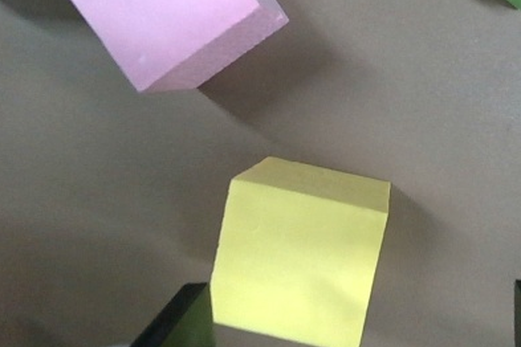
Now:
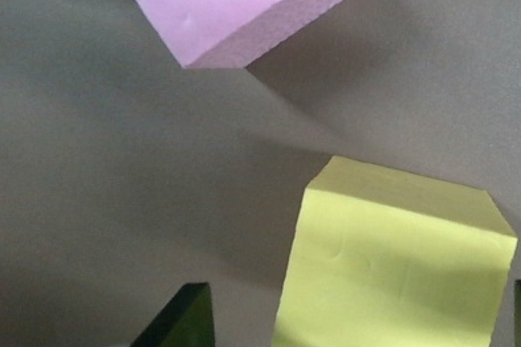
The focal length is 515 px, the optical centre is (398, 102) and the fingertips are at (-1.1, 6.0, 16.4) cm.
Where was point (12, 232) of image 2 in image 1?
[13, 222]
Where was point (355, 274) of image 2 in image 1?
[270, 243]
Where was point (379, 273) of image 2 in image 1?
[287, 242]
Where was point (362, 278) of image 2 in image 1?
[275, 245]
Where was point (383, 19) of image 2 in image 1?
[306, 47]
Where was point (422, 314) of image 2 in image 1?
[319, 272]
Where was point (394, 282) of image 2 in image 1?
[298, 248]
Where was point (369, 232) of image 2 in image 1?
[279, 211]
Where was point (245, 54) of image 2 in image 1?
[194, 79]
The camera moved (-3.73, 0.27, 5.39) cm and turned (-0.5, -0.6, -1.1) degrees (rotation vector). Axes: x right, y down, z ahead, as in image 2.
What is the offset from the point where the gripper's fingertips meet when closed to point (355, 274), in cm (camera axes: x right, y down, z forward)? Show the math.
Same point in image 1: (270, 243)
Lens distortion: small
Without the rotation = (270, 243) rotated by (0.5, 0.6, 1.1) degrees = (273, 235)
Shift in x = 273 − 355 = -82 px
Pixels from centre = 273 − 398 = -125 px
Depth = (focal length × move right − pixels from centre × move ahead) ÷ shift = (515 × (-3.73) − (-125) × 5.39) ÷ (-82) = (-1920.95 − (-673.75)) ÷ (-82) = -1247.2 ÷ (-82) = 15.2 cm
Right of the camera = (x − centre x) × depth ÷ focal length = (355 − 398) × 15.2 ÷ 515 = -1.3 cm
Down from the camera = (y − centre y) × depth ÷ focal length = (274 − 102) × 15.2 ÷ 515 = 5.1 cm
From the fingertips = (right, down, depth) − fingertips = (-1.3, 5.1, 15.2) − (-1.1, 6.0, 16.4) = (-0.2, -0.9, -1.2) cm
If I closed now, would that point be between the fingertips? yes
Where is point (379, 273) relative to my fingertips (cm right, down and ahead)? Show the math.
Same point in image 1: (287, 242)
Lens distortion: small
Without the rotation = (287, 242) rotated by (0.5, 0.6, 1.1) degrees = (290, 235)
Shift in x = 290 − 379 = -89 px
Pixels from centre = 290 − 398 = -108 px
Depth = (focal length × move right − pixels from centre × move ahead) ÷ shift = (515 × (-3.73) − (-108) × 5.39) ÷ (-89) = (-1920.95 − (-582.12)) ÷ (-89) = -1338.83 ÷ (-89) = 15.0 cm
Right of the camera = (x − centre x) × depth ÷ focal length = (379 − 398) × 15.0 ÷ 515 = -0.6 cm
Down from the camera = (y − centre y) × depth ÷ focal length = (273 − 102) × 15.0 ÷ 515 = 5.0 cm
From the fingertips = (right, down, depth) − fingertips = (-0.6, 5.0, 15.0) − (-1.1, 6.0, 16.4) = (0.5, -1.0, -1.4) cm
If I closed now, would that point be between the fingertips? maybe
